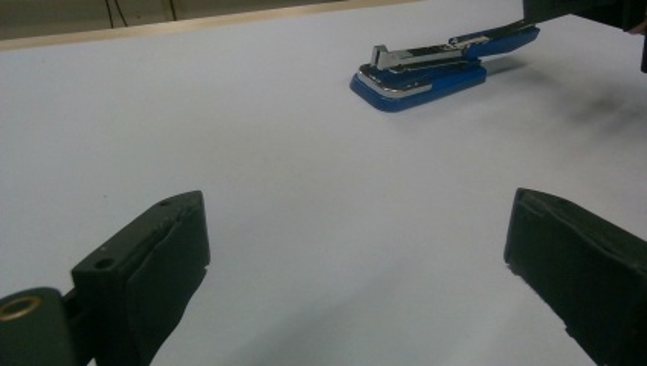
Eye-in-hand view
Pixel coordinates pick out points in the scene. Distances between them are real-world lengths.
The distance from the point at [598, 214] to the point at [185, 340] is 9.4 inches.
The distance of the point at [359, 179] from the point at [498, 304] is about 3.9 inches.
The range from the camera to the point at [598, 214] is 8.0 inches.
The Euclidean distance from the point at [237, 185] to the point at [212, 44] measures 8.1 inches.
When the point at [498, 304] and the point at [359, 179] are compared by distance to the camera, the closer is the point at [498, 304].
Seen from the camera, the point at [185, 340] lies at a depth of 5.2 inches.
In camera coordinates, the point at [212, 44] has a depth of 13.2 inches.
